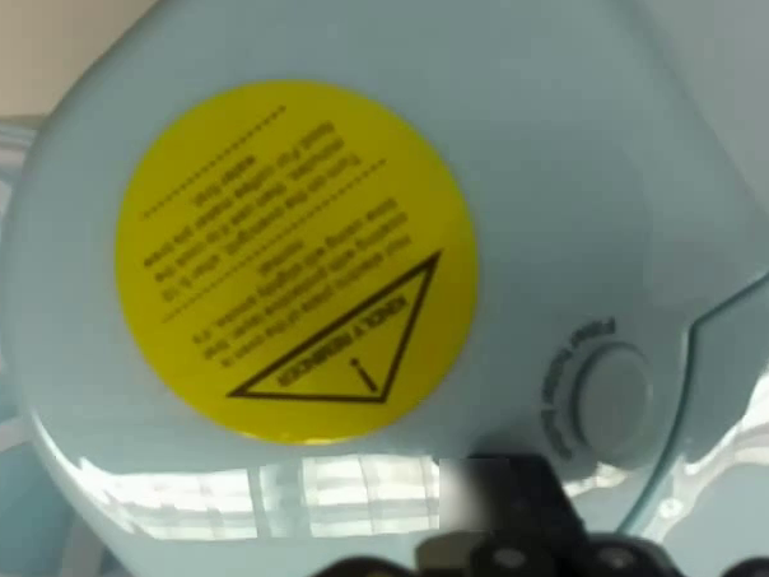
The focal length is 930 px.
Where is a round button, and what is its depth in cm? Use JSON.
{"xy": [613, 384], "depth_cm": 16.3}
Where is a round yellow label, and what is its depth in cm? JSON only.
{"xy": [296, 233], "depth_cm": 16.0}
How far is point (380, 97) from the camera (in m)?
0.151
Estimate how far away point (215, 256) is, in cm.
16.4
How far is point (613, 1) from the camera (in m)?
0.145
